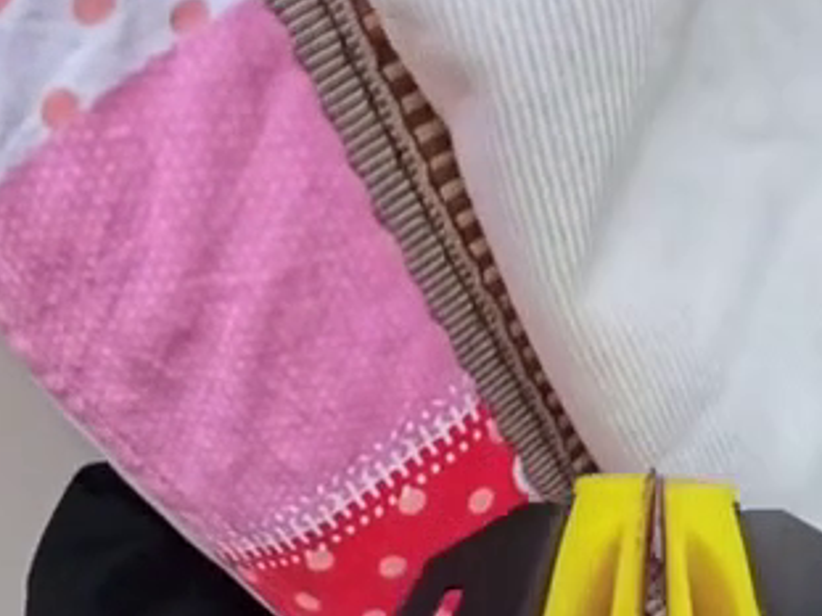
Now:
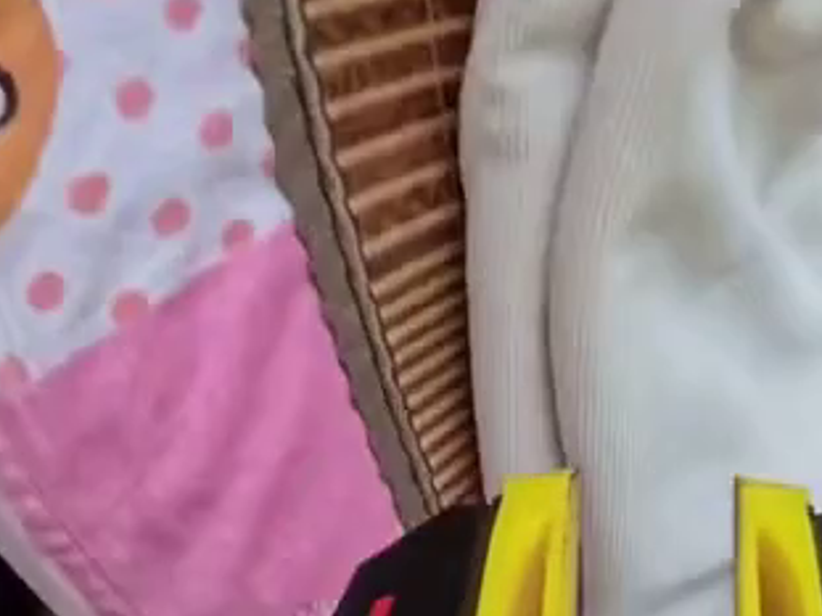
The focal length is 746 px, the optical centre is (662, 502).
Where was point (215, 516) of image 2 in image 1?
[200, 355]
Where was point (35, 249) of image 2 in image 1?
out of view
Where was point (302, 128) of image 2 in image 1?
out of view
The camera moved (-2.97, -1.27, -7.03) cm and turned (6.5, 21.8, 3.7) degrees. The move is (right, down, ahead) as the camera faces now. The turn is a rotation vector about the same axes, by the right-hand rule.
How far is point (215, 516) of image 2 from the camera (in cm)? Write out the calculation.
In image 1: (200, 355)
Lens distortion: too large to triangulate
Estimated depth: about 15.9 cm
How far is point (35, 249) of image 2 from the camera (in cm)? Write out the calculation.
In image 1: out of view, so can't triangulate
Estimated depth: about 10.3 cm
